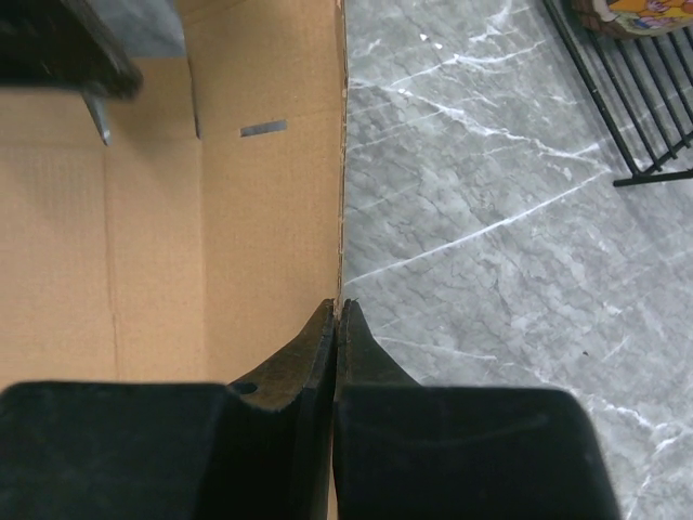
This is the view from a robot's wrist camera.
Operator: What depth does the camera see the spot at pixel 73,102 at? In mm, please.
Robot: ~210 millimeters
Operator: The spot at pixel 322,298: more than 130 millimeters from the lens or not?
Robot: Yes
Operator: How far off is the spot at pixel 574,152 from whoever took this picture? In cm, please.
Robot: ~28.8 centimeters
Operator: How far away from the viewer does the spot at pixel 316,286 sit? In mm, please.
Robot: ~177 millimeters
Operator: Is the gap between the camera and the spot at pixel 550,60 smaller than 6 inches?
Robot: No
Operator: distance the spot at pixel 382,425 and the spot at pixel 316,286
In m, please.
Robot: ~0.146 meters
